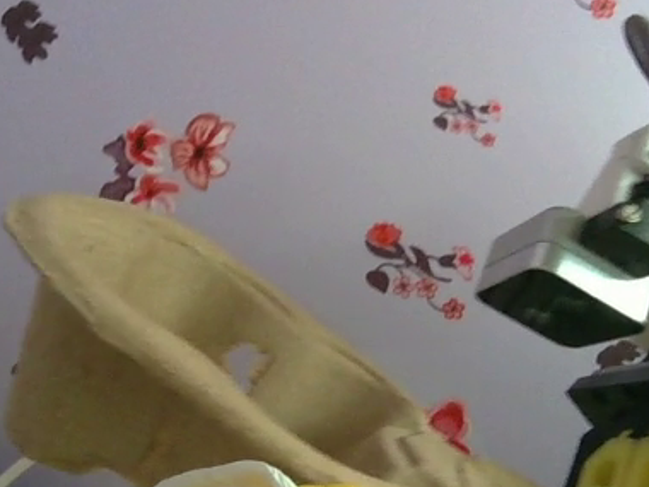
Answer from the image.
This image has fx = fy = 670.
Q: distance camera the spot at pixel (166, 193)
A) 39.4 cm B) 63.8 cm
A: B)
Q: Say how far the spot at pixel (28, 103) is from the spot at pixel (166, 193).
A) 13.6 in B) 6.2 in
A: B)
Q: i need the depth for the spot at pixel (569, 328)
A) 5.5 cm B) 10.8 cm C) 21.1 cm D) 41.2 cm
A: C)
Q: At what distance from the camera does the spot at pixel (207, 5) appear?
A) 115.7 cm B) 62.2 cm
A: B)
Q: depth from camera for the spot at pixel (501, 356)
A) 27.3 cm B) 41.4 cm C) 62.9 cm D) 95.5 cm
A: C)
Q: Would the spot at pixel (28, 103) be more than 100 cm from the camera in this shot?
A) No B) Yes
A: A)
